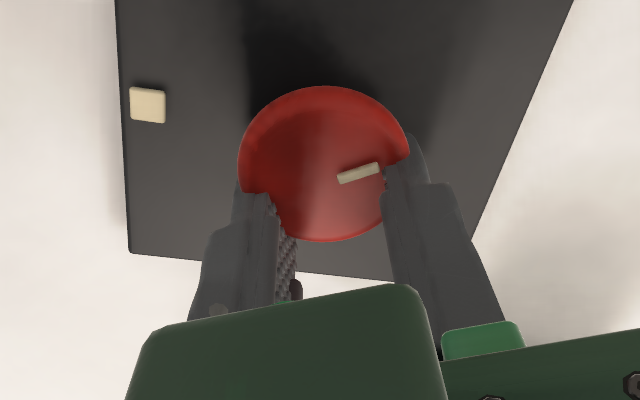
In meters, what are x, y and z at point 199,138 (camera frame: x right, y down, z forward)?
(-0.037, -0.019, 0.160)

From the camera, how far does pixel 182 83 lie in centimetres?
15.0

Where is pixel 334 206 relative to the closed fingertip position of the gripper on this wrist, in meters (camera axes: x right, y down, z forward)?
(0.000, 0.005, -0.017)

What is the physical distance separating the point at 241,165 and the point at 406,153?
42 mm

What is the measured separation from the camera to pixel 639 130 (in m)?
0.18

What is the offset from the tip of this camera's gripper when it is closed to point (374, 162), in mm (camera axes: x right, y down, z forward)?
(9, -6, -26)

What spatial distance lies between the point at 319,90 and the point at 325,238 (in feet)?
0.14

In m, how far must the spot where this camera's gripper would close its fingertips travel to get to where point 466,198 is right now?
0.05

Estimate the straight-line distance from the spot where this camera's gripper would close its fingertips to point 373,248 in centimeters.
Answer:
3.9

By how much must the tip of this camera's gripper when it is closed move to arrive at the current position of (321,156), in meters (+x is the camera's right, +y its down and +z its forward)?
(-0.004, -0.007, -0.026)

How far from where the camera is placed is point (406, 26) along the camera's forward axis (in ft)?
0.47

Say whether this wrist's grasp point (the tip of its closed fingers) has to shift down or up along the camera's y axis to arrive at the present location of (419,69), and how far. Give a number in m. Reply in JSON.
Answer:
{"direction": "up", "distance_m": 0.033}

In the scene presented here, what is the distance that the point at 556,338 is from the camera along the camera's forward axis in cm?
23.9

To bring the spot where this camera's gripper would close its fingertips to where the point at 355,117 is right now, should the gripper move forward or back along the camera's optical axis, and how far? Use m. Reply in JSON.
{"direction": "back", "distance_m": 0.032}

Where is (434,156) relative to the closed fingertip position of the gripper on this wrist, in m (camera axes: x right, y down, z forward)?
(0.032, -0.010, 0.008)

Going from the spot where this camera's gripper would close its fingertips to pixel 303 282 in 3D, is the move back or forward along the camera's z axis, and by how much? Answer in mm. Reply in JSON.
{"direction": "forward", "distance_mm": 57}

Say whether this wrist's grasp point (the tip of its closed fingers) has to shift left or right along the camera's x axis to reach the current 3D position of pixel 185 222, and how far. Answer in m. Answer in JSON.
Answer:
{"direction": "left", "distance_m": 0.050}

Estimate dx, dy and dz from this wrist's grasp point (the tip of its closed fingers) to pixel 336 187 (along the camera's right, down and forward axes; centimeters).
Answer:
(0.0, 0.0, -2.0)

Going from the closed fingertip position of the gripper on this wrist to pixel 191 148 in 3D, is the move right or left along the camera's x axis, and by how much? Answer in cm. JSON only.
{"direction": "left", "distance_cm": 4.4}

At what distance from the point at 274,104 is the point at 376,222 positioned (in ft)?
0.14
